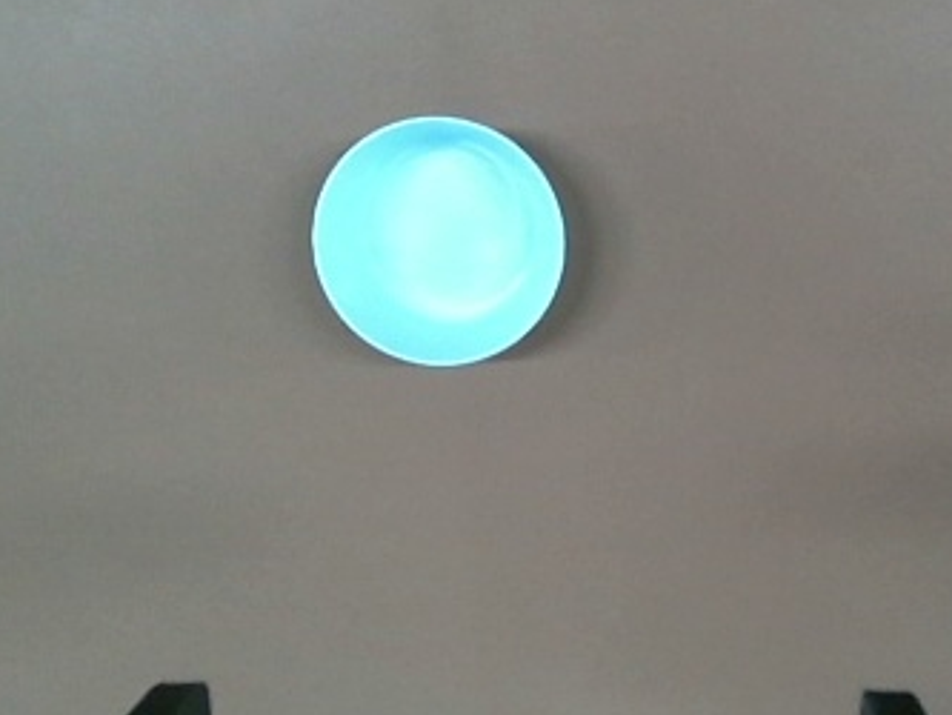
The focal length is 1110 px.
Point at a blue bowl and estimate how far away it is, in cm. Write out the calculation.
Location: (435, 215)
Endpoints: (313, 241), (564, 241)
Size in the image = 564 - 313 = 251 px
Physical size ≈ 12.2 cm
Distance from the camera = focal length * physical size / size in the image = 1110 * 12.2 / 251 = 54.0 cm
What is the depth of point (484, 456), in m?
0.591
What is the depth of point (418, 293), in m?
0.568
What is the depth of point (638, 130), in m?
0.557
